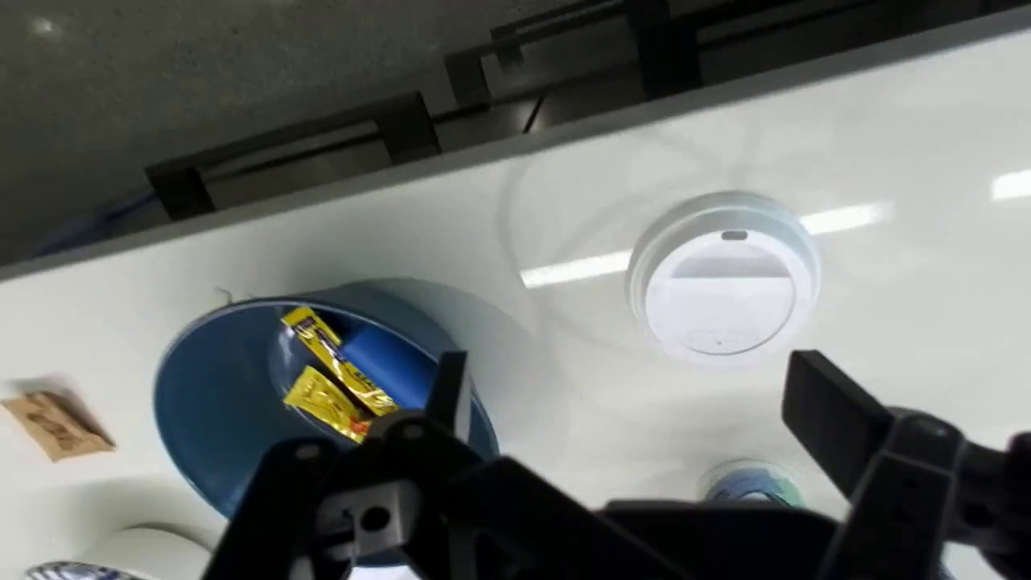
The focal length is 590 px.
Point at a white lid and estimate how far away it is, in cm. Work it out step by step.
Pixel: (725, 263)
Opposite edges: (655, 337), (797, 218)
Apparent span = sqrt((797 - 655)^2 + (337 - 218)^2) = 185 px
Real span ≈ 8.7 cm
Depth = focal length * real span / apparent span = 590 * 8.7 / 185 = 27.7 cm
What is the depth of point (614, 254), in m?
0.30
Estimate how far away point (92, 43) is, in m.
1.13
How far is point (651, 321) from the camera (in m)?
0.30
